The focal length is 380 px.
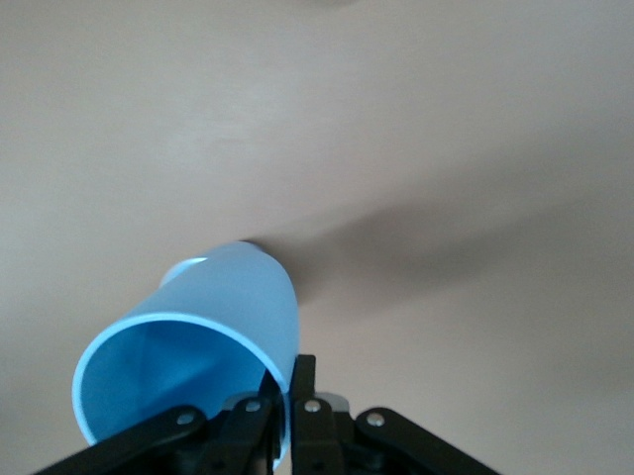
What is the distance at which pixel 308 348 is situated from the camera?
43.0 cm

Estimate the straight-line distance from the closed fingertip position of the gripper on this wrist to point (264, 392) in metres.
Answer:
0.037

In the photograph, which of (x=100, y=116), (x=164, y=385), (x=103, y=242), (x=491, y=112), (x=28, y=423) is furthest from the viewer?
(x=28, y=423)

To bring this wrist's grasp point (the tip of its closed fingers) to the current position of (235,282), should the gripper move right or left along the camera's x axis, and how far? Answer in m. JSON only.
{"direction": "left", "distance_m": 0.023}

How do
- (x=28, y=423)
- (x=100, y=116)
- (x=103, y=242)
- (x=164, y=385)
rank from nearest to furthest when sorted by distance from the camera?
(x=164, y=385) < (x=100, y=116) < (x=103, y=242) < (x=28, y=423)

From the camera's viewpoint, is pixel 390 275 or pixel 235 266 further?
pixel 390 275

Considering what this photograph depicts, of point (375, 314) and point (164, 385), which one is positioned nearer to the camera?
point (164, 385)

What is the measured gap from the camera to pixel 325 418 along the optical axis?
0.368 ft

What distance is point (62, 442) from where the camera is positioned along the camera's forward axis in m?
0.493

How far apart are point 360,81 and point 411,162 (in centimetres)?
9.1

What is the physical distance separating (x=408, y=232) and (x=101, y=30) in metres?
0.360

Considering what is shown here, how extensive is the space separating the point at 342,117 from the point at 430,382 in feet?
0.989

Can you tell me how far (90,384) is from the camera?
0.428 ft

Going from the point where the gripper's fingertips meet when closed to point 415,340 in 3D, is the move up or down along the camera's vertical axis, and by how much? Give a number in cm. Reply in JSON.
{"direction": "down", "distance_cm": 5.1}

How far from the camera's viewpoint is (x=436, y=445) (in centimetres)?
9.9

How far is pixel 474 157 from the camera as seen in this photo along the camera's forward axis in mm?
366

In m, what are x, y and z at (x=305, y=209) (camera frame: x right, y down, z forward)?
(-0.014, -0.030, 0.393)

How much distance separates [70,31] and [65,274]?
25.7cm

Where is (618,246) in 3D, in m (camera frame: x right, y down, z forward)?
(0.294, 0.008, 0.374)

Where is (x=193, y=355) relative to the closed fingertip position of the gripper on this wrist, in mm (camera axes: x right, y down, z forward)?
(-51, -2, 24)

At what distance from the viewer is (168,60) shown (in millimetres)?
369

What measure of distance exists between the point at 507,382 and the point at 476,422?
0.196 feet

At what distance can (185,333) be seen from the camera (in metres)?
0.190

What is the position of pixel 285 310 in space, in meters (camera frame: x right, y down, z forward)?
(-0.015, 0.031, 0.166)

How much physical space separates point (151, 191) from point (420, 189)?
0.278 meters

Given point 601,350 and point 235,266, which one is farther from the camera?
point 601,350

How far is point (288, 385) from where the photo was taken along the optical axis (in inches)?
5.14
